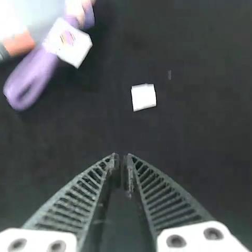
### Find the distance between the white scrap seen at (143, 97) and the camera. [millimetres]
220 millimetres.

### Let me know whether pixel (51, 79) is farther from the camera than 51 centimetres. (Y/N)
N.

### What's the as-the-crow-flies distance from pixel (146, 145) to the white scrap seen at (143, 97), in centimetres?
4.5 centimetres.

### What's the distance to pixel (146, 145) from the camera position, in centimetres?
20.6 centimetres.

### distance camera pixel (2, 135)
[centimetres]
19.3 centimetres.

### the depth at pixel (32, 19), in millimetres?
228 millimetres.

